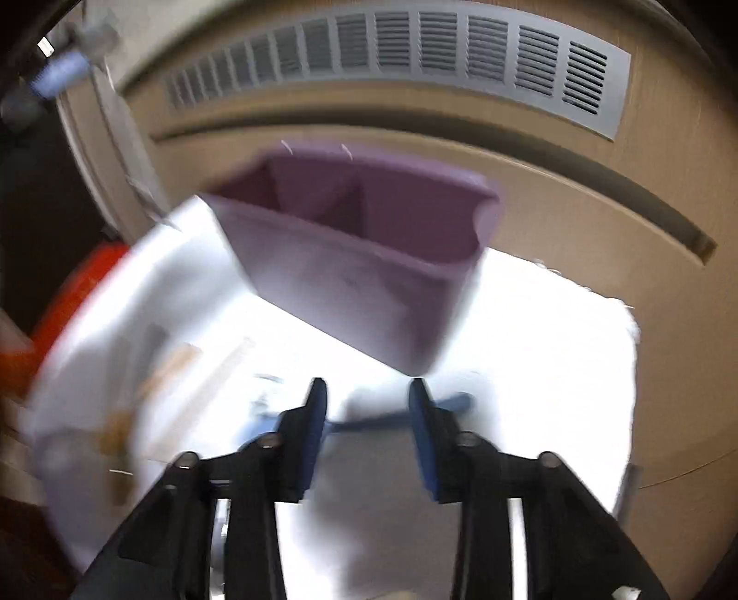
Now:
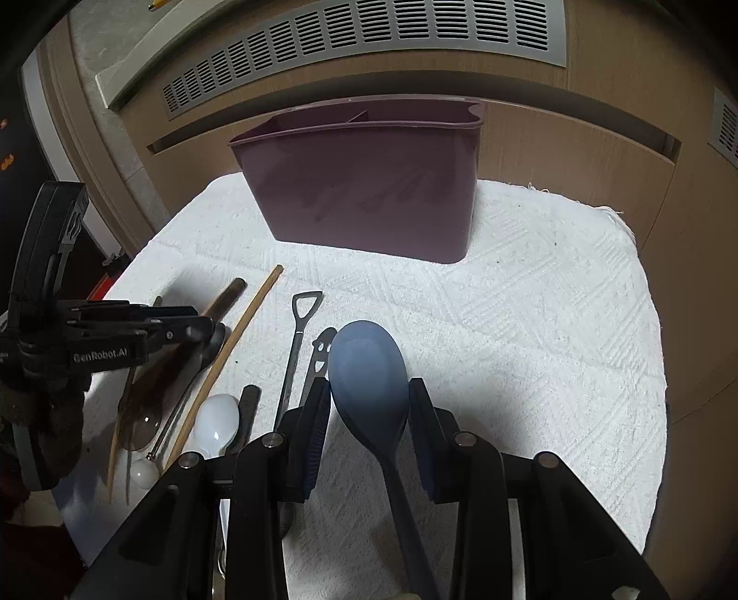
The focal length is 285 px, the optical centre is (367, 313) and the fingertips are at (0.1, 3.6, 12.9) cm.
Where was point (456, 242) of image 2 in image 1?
[422, 361]
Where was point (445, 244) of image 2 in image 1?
[411, 361]
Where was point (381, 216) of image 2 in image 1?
[353, 315]
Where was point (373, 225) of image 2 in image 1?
[345, 320]
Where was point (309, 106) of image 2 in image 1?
[303, 147]
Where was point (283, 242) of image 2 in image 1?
[257, 297]
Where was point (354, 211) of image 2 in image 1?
[328, 299]
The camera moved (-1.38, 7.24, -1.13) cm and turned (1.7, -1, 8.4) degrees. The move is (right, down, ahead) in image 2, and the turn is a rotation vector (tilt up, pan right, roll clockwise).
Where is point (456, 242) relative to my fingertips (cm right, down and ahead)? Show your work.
In image 1: (422, 361)
Lens distortion: small
With the camera's turn undone = (422, 361) rotated by (-1.7, 1, -8.4) degrees = (435, 361)
Disparity in y = 361 - 242 = 119 px
Pixels from centre = 361 - 313 = 48 px
Depth = (focal length * move down - pixels from centre * move ahead) / disparity = (285 * 7.24 - 48 * (-1.13)) / 119 = (2063.4 - (-54.24)) / 119 = 2117.64 / 119 = 17.8 cm
Right of the camera ≈ 5.8 cm
Down from the camera ≈ -4.7 cm
Offset = (right, down, depth) - fingertips = (5.8, -4.7, 17.8) - (0.1, 3.6, 12.9) = (5.7, -8.3, 4.9) cm
Between the fingers? no
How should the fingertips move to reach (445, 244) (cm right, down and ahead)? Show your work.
In image 1: (411, 361)
Lens distortion: small
With the camera's turn undone = (411, 361) rotated by (-1.7, 1, -8.4) degrees = (424, 362)
Disparity in y = 362 - 244 = 118 px
Pixels from centre = 362 - 313 = 49 px
Depth = (focal length * move down - pixels from centre * move ahead) / disparity = (285 * 7.24 - 49 * (-1.13)) / 118 = (2063.4 - (-55.37)) / 118 = 2118.77 / 118 = 18.0 cm
Right of the camera ≈ 5.2 cm
Down from the camera ≈ -4.6 cm
Offset = (right, down, depth) - fingertips = (5.2, -4.6, 18.0) - (0.1, 3.6, 12.9) = (5.1, -8.2, 5.1) cm
Between the fingers? no
